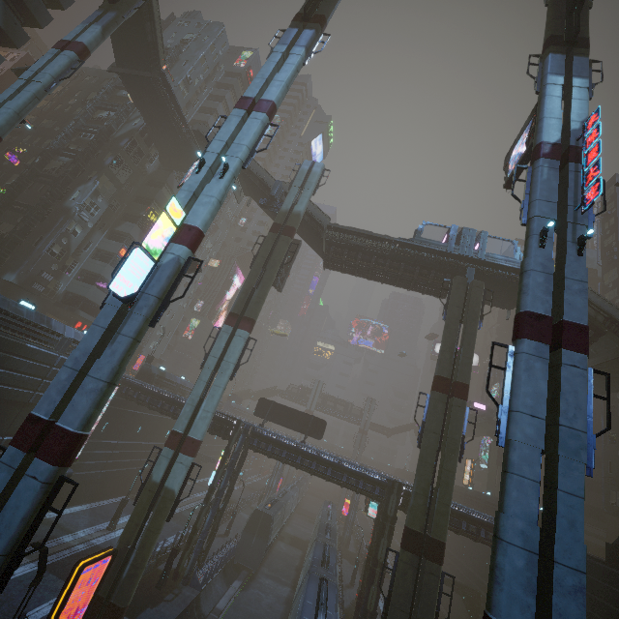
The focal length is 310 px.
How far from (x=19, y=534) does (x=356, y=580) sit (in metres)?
39.7

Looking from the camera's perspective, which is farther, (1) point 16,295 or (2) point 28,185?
(2) point 28,185

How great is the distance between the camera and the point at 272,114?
17078mm

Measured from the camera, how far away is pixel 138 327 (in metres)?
12.1

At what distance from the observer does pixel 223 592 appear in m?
26.2

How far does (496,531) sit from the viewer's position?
8.80 meters

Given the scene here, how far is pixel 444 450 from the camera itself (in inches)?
740

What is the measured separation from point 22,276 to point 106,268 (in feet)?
25.6

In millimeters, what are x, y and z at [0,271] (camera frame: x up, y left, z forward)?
(3595, 29079, 29125)

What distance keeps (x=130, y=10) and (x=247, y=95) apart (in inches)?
618

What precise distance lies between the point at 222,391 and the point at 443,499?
49.9ft

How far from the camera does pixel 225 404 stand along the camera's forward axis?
206 ft

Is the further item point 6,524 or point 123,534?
point 123,534

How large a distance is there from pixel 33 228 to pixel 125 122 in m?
16.7

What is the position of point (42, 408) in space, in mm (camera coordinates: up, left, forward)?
(-3496, 9430, 10914)

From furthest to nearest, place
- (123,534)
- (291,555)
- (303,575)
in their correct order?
(291,555) → (303,575) → (123,534)

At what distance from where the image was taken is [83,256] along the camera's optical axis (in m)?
36.2

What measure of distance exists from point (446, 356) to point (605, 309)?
44.5 feet

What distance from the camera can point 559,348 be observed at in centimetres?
1049

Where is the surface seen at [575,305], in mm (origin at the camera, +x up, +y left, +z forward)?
(155, -9464, 10992)

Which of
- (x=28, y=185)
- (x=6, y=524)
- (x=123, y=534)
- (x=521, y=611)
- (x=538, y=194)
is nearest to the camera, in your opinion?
(x=521, y=611)

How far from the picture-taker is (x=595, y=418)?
42.9m

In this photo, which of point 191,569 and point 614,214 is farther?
point 614,214
